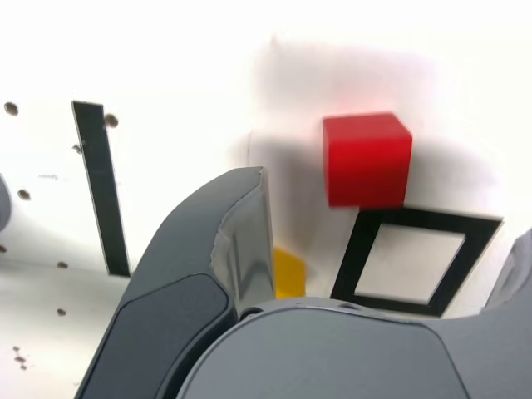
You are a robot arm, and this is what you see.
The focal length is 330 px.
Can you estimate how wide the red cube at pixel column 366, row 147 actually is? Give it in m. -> 0.041 metres.
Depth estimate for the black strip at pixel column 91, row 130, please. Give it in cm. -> 20.7 centimetres.
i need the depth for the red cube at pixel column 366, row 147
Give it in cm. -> 15.7 centimetres.
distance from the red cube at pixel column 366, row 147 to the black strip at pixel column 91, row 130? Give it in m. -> 0.169 metres.
